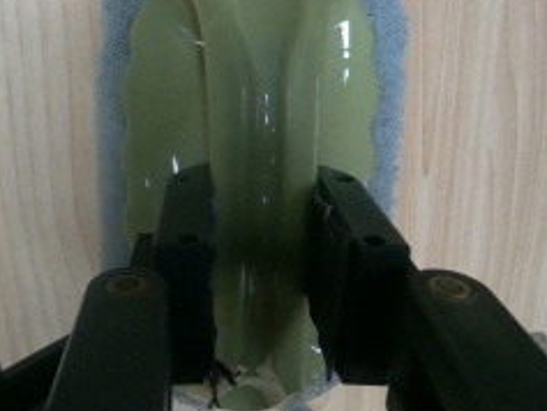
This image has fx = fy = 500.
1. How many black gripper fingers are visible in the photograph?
There are two black gripper fingers visible.
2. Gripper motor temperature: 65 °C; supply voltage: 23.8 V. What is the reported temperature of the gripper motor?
65 °C
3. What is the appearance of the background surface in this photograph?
The background surface is light brown with a visible wood grain.
4. Judge whether the scrubber at (x=252, y=49) lies more than 2 inches away from the camera. Reply YES or NO.
YES.
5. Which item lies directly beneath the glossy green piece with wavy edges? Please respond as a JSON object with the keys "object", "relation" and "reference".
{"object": "grey-blue textured pad", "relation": "under", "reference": "glossy green piece"}
